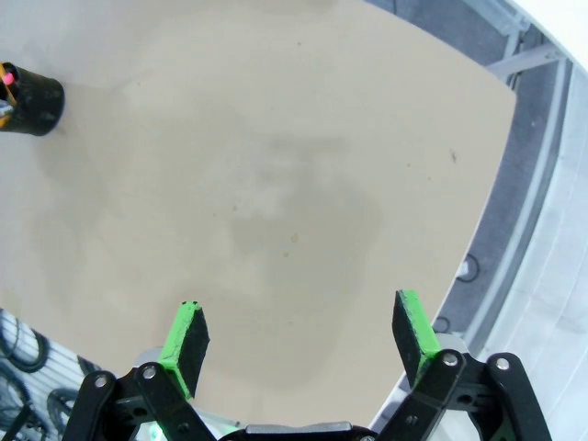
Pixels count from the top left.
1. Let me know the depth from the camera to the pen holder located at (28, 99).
Depth: 10.6 in.
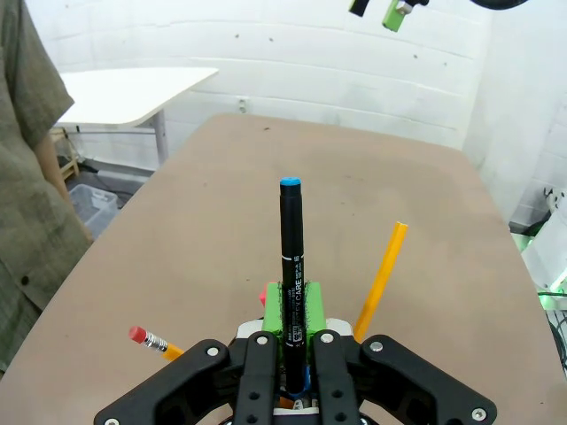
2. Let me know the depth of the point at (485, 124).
Depth: 53.3 in.
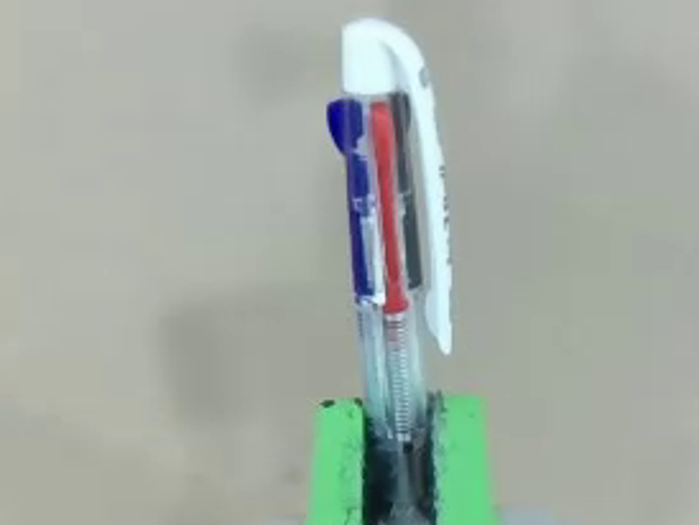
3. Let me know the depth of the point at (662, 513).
Depth: 9.6 in.
